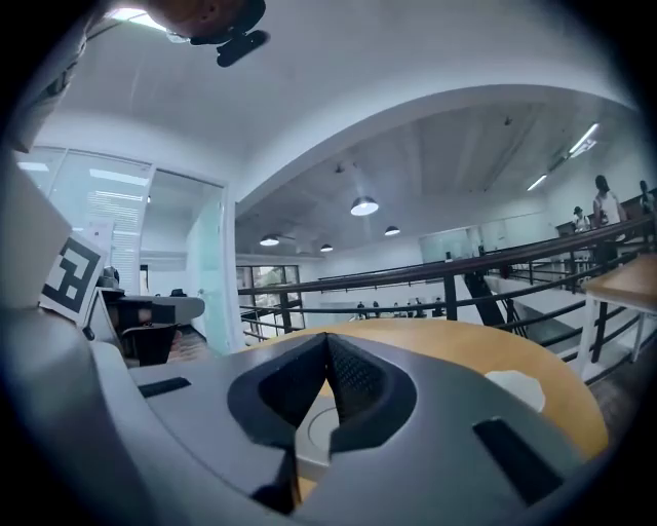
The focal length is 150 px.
* **lens-to-surface at 209,149 distance (centimeters):** 149
* **foreground pick, the surface at 220,257 vs the surface at 383,309:** surface at 383,309
* **spatial distance the surface at 339,170 to the surface at 445,274 (centimeters):** 255
